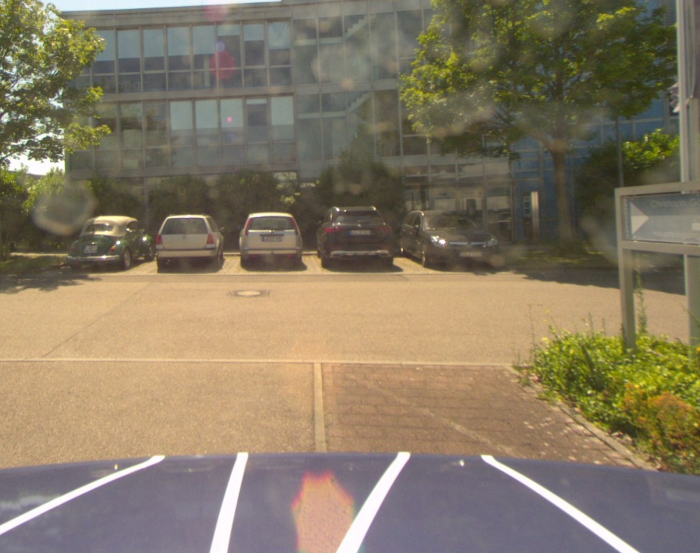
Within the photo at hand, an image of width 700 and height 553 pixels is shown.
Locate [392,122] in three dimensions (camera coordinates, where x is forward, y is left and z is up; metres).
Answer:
(26.87, -2.14, 8.61)

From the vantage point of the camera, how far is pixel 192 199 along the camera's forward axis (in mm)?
17945

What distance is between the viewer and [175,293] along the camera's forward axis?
9.54 meters

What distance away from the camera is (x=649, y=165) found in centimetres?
1890

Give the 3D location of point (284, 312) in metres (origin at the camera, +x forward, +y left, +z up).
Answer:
(8.23, 1.18, -0.61)

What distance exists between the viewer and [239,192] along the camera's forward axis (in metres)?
17.7

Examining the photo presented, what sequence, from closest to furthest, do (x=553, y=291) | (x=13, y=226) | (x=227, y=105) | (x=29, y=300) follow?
1. (x=29, y=300)
2. (x=553, y=291)
3. (x=13, y=226)
4. (x=227, y=105)

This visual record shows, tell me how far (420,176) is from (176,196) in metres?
11.2

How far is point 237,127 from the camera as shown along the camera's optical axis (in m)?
21.3

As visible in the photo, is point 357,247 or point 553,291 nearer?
point 553,291

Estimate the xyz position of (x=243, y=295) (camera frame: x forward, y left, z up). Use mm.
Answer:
(9633, 2245, -397)

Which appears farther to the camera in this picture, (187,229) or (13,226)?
(13,226)

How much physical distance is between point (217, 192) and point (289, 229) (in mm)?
4287

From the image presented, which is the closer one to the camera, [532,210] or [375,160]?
[532,210]

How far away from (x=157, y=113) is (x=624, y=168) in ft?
64.0

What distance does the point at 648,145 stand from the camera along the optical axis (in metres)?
19.6

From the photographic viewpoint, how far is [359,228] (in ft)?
40.7

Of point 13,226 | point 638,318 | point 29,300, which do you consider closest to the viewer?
point 638,318

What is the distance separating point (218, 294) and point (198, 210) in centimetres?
957

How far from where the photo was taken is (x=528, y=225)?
20.2m

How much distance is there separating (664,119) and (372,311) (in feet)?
67.0

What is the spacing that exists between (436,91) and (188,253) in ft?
29.6

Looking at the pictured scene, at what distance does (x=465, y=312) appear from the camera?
29.1 ft
